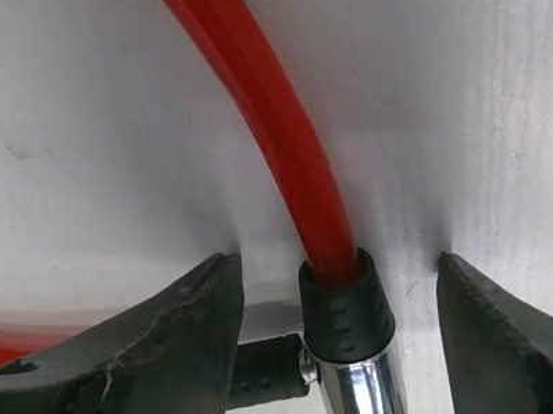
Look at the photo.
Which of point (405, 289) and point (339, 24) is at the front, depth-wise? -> point (339, 24)
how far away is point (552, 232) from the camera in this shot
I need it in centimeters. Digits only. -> 13.7
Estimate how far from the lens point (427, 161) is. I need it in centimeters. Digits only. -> 13.0
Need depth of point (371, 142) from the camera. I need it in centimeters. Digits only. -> 12.8
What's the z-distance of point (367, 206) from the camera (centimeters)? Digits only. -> 13.8
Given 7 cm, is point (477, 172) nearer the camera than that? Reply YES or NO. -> NO.
